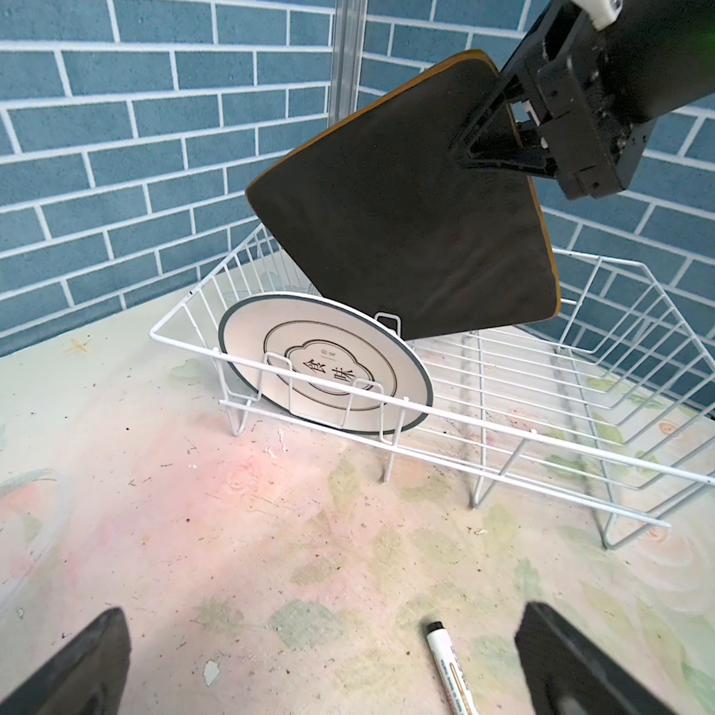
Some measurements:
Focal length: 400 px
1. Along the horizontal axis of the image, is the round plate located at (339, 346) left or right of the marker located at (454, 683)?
left
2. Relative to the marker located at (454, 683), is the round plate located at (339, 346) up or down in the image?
up
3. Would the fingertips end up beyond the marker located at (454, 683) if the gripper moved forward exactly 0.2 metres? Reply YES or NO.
YES
